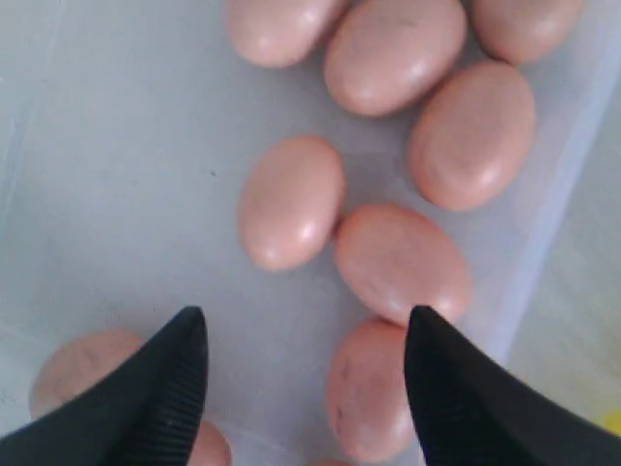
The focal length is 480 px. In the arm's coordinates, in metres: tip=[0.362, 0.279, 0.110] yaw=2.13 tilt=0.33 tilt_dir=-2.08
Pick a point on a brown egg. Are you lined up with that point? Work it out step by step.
Brown egg: at (471, 140)
Where the gripper would land: (335, 277)
Offset right in the picture ≈ 0.050 m
Offset up in the picture ≈ 0.055 m
Picture right, in the arm's axes = (cos(yaw), sin(yaw)) = (cos(2.13), sin(2.13)) = (-0.531, 0.848)
Picture up, in the arm's axes = (-sin(yaw), cos(yaw)) = (-0.848, -0.531)
Move = offset right × picture right + offset up × picture up = 0.050 × (-0.531, 0.848) + 0.055 × (-0.848, -0.531) = (-0.073, 0.013) m
New position = tip + move = (0.362, 0.279) + (-0.073, 0.013) = (0.289, 0.292) m
Length of the move = √((-0.073)² + 0.013²) = 0.074 m
Lined up (within 0.02 m)? 0.074 ≥ 0.02, so no
